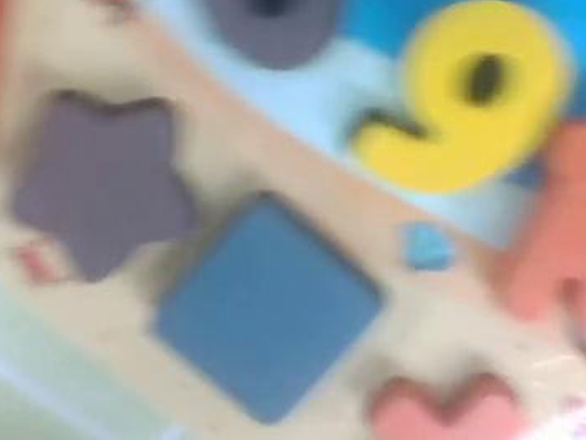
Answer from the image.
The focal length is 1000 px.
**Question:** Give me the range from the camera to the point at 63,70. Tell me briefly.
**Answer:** Somewhere near 17.9 centimetres.

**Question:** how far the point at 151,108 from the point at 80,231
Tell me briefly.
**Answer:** Best guess: 2.5 centimetres.

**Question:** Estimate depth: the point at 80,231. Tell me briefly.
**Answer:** Close to 17.9 centimetres.

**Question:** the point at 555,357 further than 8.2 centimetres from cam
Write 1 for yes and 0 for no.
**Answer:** 1

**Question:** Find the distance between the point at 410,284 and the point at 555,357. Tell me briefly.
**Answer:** Somewhere around 3.1 centimetres.

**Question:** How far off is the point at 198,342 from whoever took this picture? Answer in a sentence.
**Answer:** I'd estimate 18.3 centimetres.

